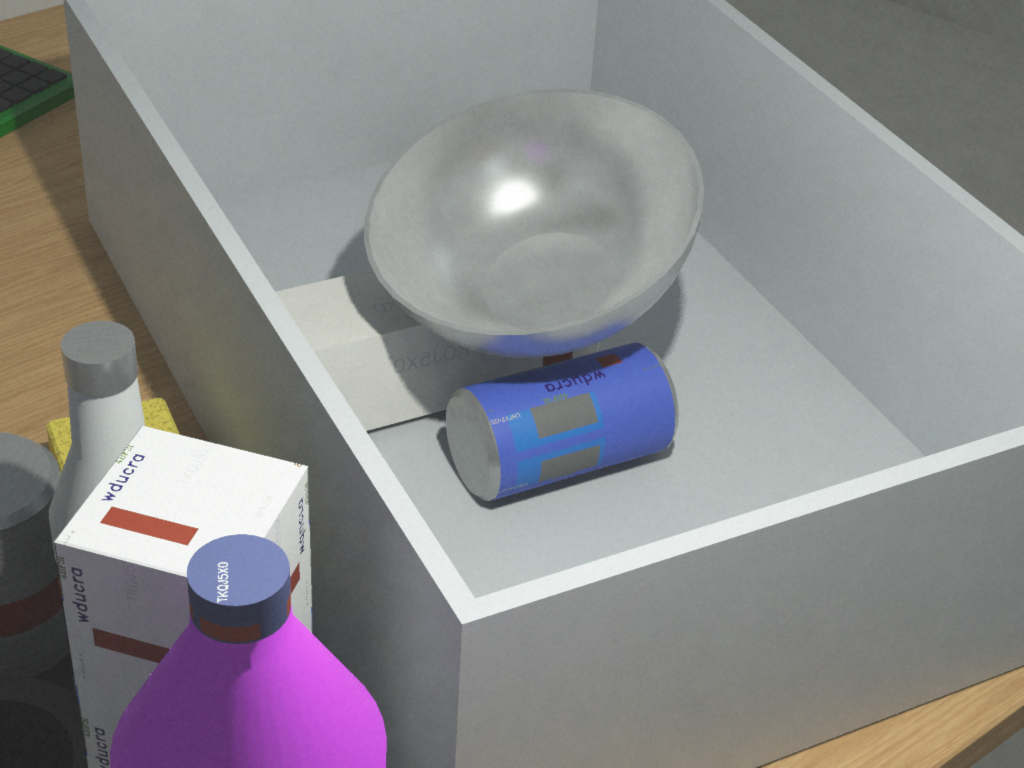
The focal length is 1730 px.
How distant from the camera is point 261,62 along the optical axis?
1180 millimetres

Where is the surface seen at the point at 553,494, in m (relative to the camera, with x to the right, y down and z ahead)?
(0.024, 0.064, 0.999)

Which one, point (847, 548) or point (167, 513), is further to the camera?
point (847, 548)

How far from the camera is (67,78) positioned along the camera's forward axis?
1.336 metres

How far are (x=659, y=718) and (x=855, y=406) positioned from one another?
1.161 feet

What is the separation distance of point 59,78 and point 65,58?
0.219 feet

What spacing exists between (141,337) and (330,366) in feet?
0.582

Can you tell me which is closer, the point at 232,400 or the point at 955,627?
the point at 955,627

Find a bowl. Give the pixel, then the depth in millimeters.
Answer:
(536,221), 1049 millimeters

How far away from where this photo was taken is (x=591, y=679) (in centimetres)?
74.6

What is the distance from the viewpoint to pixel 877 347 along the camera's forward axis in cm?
106.1

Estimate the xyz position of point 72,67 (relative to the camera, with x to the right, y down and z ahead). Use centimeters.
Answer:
(-28.7, -20.7, 112.7)

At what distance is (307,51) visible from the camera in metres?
1.191

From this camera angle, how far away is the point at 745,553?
74.3 centimetres

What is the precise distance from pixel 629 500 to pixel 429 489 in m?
0.116

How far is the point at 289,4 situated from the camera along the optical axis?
1164mm

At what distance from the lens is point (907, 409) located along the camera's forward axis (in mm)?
1049

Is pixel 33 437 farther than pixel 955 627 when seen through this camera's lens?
Yes
